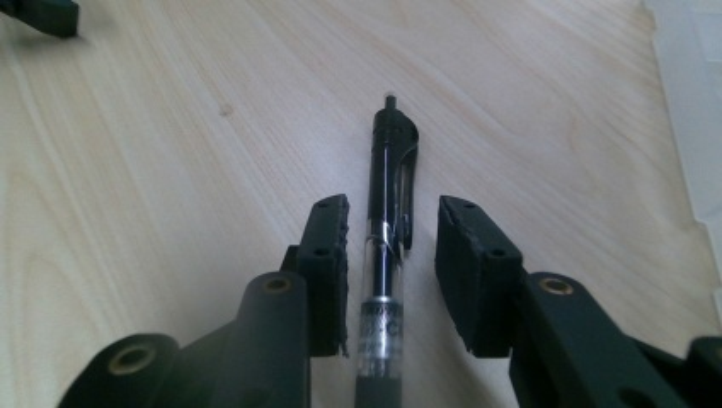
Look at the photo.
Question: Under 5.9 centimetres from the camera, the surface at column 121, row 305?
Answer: No

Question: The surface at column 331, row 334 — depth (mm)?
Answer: 76 millimetres

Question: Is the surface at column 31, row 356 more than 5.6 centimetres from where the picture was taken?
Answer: Yes

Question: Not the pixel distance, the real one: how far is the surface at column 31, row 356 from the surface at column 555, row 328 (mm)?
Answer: 140 millimetres

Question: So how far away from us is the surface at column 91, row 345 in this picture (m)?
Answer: 0.109 metres

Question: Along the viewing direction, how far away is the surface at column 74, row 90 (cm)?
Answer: 16.1 centimetres

